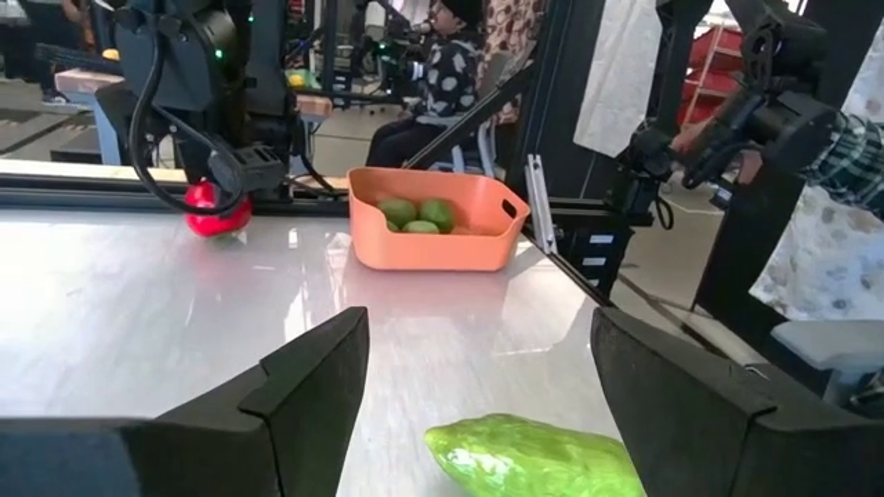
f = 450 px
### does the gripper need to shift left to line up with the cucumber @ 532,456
nope

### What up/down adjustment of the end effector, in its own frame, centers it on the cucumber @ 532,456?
down: 13.0 centimeters

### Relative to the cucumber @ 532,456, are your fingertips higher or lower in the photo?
higher

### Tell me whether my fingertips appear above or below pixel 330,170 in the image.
below

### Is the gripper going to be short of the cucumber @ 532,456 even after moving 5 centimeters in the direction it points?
yep

